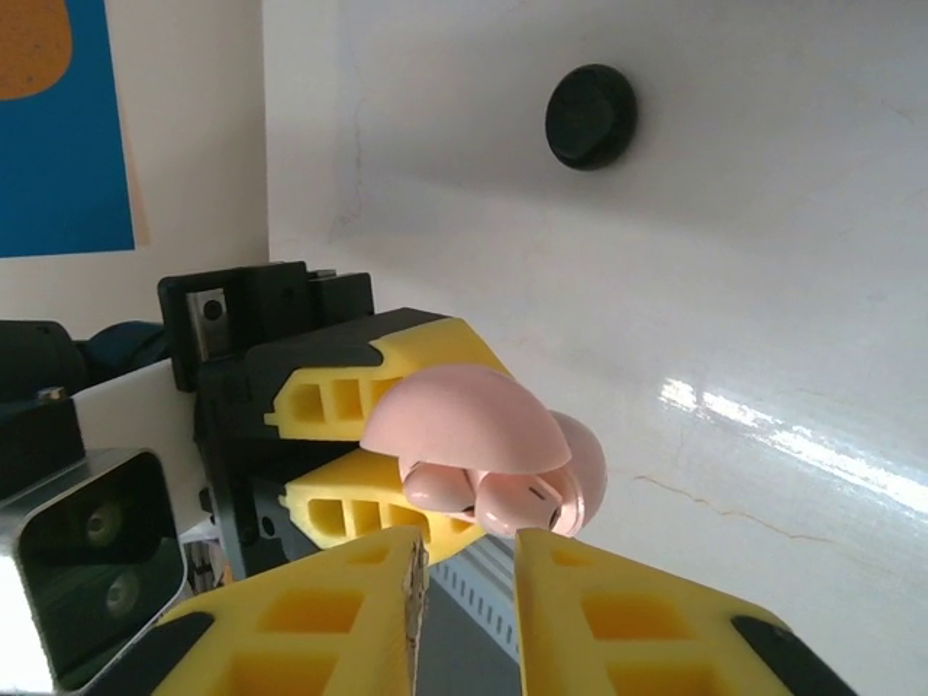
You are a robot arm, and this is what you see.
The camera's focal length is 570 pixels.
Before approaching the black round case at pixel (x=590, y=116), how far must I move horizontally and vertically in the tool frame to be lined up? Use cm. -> right by 5.8 centimetres, up by 4.9 centimetres
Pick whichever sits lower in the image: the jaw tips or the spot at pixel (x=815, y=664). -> the spot at pixel (x=815, y=664)
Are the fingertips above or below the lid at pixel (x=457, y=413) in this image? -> below
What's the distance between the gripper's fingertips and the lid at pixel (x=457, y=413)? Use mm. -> approximately 25 millimetres
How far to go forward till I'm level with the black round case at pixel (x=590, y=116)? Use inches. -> approximately 8.8 inches
